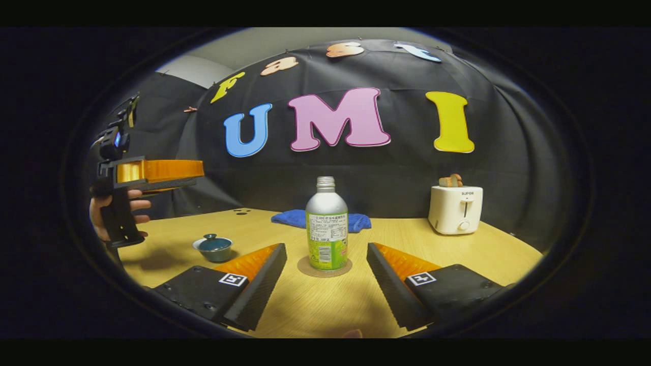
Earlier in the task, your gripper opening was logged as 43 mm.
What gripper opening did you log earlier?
The gripper opening was logged as 43 mm.
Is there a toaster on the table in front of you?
Yes, there is.
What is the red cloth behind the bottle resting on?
The cloth behind the bottle is blue, not red, and it rests on the table.
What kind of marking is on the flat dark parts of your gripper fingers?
Each has a square black-and-white marker on it.
Depth of the blue cloth at pixel (x=292, y=217) from the viewer in mm? Number only.
572
